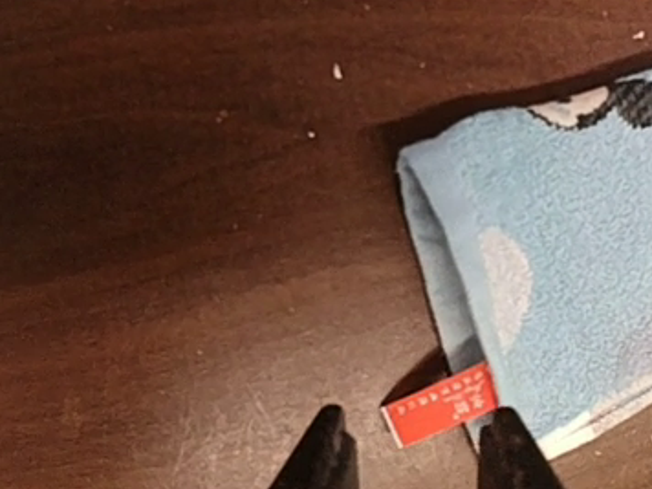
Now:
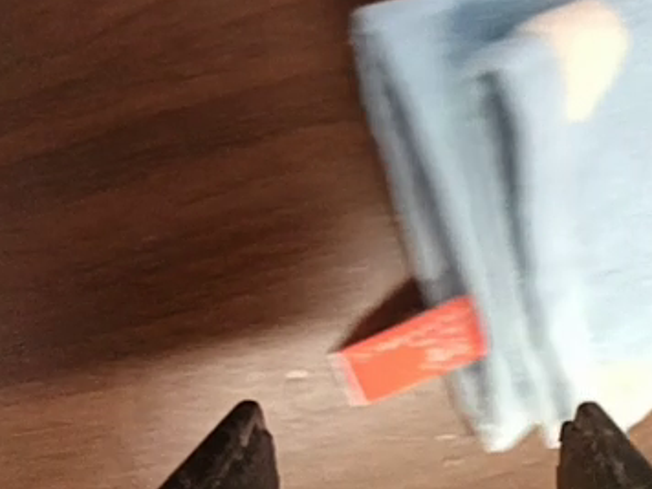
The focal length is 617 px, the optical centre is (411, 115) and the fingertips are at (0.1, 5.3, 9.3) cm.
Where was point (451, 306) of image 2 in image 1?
[470, 371]
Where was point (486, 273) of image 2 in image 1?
[495, 350]
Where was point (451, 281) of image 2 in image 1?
[470, 352]
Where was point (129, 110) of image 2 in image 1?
[186, 256]
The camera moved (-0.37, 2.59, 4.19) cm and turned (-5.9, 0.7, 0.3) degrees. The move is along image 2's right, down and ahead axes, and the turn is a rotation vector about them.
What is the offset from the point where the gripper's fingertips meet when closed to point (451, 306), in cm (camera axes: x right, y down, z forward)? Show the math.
Match in image 1: (470, 371)
Lens distortion: too large to triangulate
Estimated depth ~ 14.7 cm
Right of the camera ~ 1.0 cm
Down from the camera ~ 4.7 cm
From the fingertips = (right, down, depth) - fingertips = (1.0, 4.7, 14.7) - (0.1, 5.3, 9.3) = (0.9, -0.6, 5.4) cm
Between the fingers? no
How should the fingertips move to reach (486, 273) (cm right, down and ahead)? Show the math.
Match in image 1: (495, 350)
Lens distortion: too large to triangulate
Estimated depth ~ 14.3 cm
Right of the camera ~ 1.8 cm
Down from the camera ~ 3.8 cm
From the fingertips = (right, down, depth) - fingertips = (1.8, 3.8, 14.3) - (0.1, 5.3, 9.3) = (1.7, -1.5, 5.0) cm
Between the fingers? no
